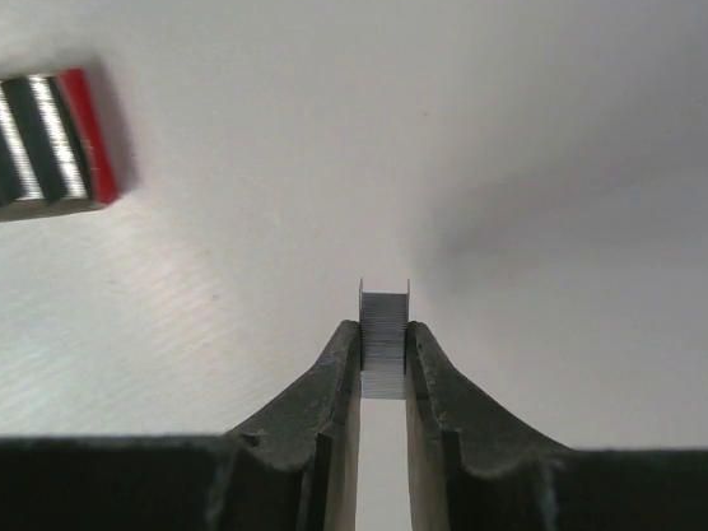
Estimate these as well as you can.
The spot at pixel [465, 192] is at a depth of 6.4 inches.
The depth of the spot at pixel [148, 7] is 5.7 inches.
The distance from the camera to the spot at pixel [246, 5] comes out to 5.6 inches.
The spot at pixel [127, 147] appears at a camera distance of 6.3 inches.
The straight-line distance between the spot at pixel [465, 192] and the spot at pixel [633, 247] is 2.3 inches.
